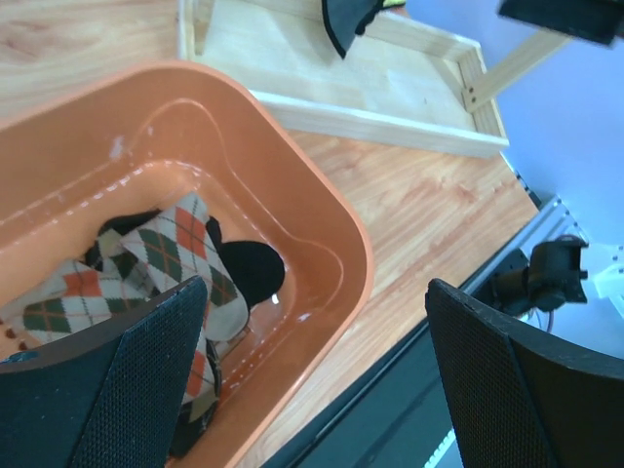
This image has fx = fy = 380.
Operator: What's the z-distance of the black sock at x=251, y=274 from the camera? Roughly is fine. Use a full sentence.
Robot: The black sock at x=251, y=274 appears at a camera distance of 429 mm.
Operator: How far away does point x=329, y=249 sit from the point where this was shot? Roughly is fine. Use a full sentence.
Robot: Point x=329, y=249 is at a depth of 389 mm.
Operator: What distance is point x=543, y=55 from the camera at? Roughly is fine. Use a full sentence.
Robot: The distance from the camera to point x=543, y=55 is 606 mm.
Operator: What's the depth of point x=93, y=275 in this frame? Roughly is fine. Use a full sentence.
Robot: The range from the camera to point x=93, y=275 is 341 mm.
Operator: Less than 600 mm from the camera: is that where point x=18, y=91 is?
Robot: Yes.
